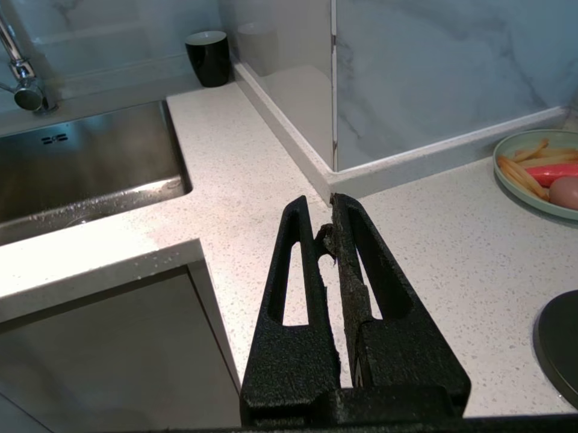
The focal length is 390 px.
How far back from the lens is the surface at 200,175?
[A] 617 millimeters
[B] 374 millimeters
[A] 617 millimeters
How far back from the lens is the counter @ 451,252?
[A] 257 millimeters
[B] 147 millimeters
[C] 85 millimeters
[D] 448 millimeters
[D] 448 millimeters
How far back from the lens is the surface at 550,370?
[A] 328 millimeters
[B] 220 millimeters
[A] 328 millimeters
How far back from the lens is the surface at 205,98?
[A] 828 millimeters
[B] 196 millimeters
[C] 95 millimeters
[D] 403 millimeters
[A] 828 millimeters
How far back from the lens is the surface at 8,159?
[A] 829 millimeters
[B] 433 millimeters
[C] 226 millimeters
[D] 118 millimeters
[A] 829 millimeters
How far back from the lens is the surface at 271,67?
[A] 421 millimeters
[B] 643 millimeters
[B] 643 millimeters
